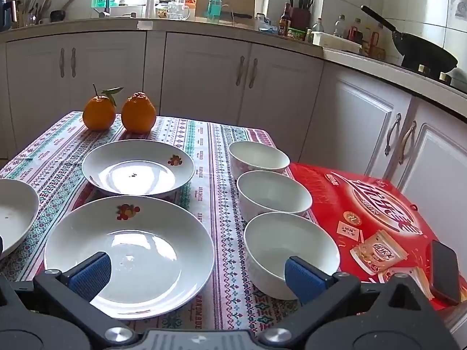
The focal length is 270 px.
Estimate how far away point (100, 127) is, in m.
0.588
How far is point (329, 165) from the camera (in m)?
1.094
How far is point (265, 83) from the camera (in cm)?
117.9
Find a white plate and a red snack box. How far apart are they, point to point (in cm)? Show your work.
White plate: at (126, 166), depth ≈ 46.4 cm
Red snack box: at (354, 207), depth ≈ 47.6 cm
Gap in the image plane ≈ 44.3 cm
Depth gap = 47.6 - 46.4 = 1.2 cm
Straight-line distance = √(gap in the image plane² + depth gap²) = √(44.3² + 1.2²) = 44.3 cm
